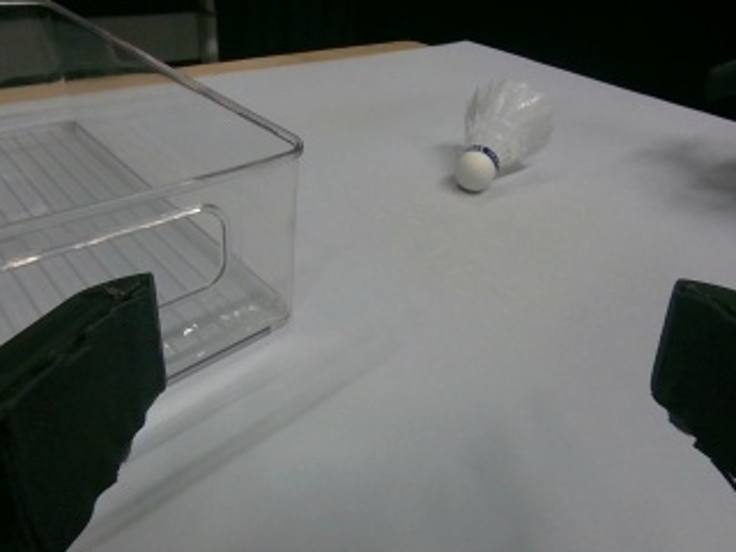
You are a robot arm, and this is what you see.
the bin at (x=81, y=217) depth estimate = 122 millimetres
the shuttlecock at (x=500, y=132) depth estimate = 331 millimetres
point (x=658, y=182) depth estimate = 384 millimetres
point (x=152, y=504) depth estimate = 146 millimetres
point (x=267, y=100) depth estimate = 423 millimetres
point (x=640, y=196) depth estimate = 360 millimetres
